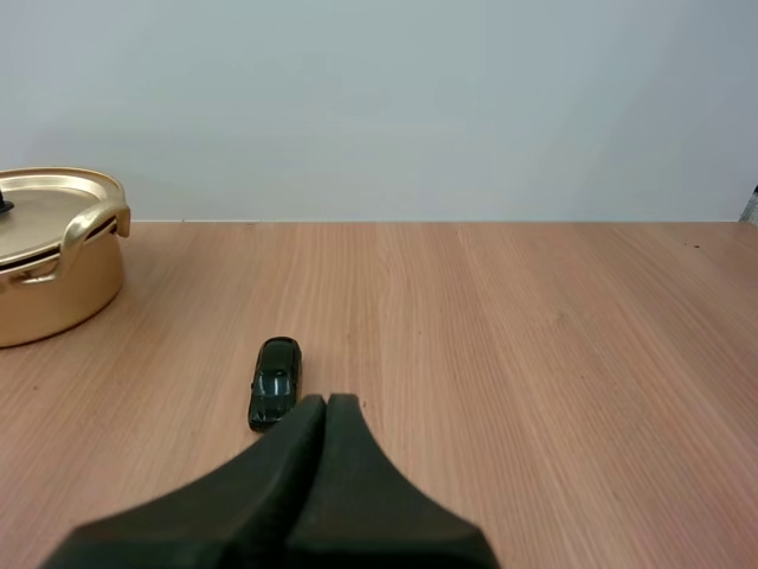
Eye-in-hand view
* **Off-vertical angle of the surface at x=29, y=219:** 85°
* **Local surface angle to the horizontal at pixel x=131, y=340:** 0°
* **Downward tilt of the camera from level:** 34°
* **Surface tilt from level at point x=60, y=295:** 76°
